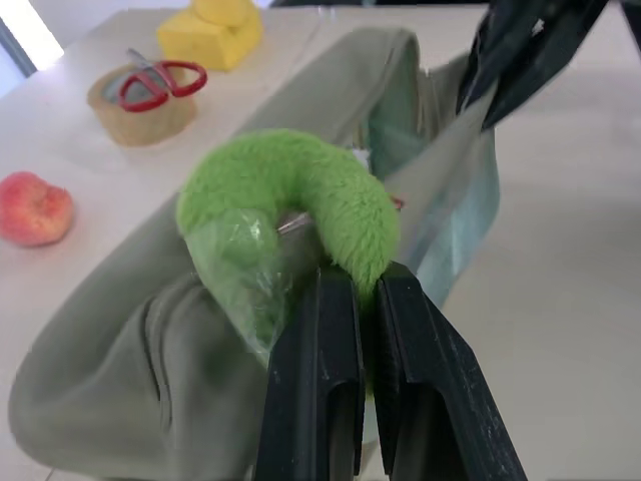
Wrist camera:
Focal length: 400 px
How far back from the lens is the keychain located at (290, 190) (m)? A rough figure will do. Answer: ~0.09 meters
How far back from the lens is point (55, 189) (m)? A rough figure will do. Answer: ~0.33 meters
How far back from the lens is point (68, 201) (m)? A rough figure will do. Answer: ~0.34 meters
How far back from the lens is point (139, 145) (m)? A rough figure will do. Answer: ~0.42 meters
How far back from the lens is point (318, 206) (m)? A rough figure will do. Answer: ~0.09 meters
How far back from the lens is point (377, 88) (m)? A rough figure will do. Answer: ~0.17 meters
